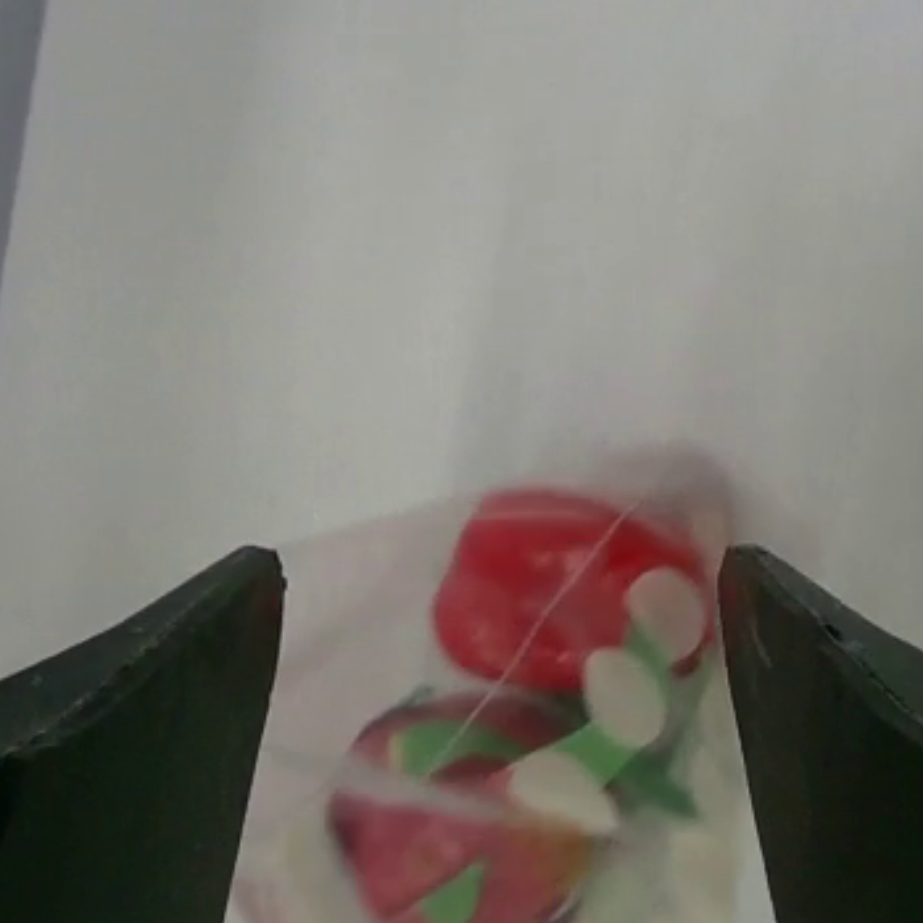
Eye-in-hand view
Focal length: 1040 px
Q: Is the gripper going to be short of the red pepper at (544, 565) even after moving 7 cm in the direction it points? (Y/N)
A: Y
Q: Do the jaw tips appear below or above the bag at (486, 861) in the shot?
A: above
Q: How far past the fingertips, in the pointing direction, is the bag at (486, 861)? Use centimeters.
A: 2.7 cm
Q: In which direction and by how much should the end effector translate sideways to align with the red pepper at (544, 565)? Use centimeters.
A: right: 1.1 cm
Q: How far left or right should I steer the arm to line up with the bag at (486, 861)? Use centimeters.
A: left: 0.9 cm
